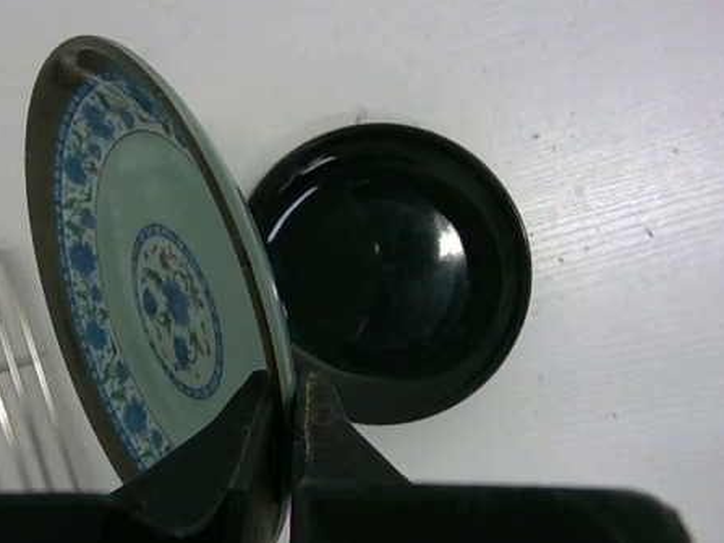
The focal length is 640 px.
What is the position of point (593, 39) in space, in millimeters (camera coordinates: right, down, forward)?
(110, -111, 320)

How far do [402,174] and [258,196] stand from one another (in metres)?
0.072

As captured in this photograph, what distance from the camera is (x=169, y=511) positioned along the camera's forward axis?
66mm

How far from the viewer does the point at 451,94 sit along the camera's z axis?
32.6 centimetres

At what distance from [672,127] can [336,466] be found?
0.294 m

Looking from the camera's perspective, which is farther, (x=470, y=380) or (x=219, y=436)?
(x=470, y=380)

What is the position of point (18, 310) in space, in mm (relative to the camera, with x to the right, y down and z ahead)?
(-198, 21, 347)

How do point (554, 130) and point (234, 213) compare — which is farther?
point (554, 130)

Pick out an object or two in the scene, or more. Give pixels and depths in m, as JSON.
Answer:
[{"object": "teal-blue patterned plate", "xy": [151, 276], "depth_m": 0.191}, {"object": "shiny black plate", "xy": [402, 282], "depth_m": 0.325}]

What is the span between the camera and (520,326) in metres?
0.314

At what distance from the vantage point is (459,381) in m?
0.317

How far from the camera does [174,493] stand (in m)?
0.074

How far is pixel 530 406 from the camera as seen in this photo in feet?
1.088

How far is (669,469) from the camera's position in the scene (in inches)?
12.95

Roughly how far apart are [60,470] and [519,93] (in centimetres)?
32.6

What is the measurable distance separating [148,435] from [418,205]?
17.5 centimetres

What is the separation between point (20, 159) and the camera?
34.3 cm

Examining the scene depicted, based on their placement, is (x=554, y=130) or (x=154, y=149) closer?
(x=154, y=149)
